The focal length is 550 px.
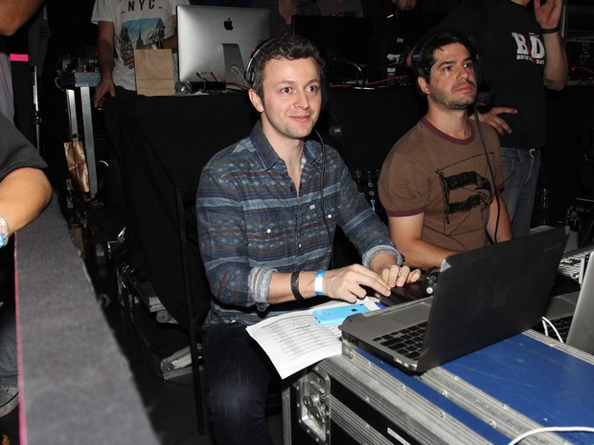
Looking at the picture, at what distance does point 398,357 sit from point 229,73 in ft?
6.80

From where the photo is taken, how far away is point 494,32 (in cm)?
244

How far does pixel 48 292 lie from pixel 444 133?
5.91ft

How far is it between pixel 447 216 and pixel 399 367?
116 centimetres

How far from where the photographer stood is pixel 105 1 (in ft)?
10.7

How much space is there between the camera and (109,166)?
318 cm

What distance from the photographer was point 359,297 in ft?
4.08

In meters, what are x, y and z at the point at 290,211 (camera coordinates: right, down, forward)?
(-0.02, -0.03, 1.63)

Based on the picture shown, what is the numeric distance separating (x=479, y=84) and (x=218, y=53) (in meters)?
1.23

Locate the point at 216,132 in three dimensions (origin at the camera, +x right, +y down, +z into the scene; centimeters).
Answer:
(-35, -39, 236)

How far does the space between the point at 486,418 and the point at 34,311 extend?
2.04 ft

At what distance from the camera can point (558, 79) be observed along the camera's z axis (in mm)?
2805

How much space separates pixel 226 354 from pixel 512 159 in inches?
65.7

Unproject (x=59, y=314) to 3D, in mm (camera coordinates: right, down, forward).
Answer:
(-153, 59, 353)

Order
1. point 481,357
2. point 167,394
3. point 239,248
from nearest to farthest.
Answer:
point 481,357 → point 239,248 → point 167,394

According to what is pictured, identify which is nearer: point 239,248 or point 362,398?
point 362,398

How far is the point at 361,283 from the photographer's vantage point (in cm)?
125

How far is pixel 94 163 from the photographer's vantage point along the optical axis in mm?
3537

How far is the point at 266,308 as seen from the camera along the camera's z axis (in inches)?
62.9

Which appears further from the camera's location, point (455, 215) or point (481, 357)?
point (455, 215)

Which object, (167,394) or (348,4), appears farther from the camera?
(348,4)

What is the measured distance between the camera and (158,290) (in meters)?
2.27

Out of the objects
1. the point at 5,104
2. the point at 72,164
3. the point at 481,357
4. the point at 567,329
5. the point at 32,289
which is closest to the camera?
the point at 32,289
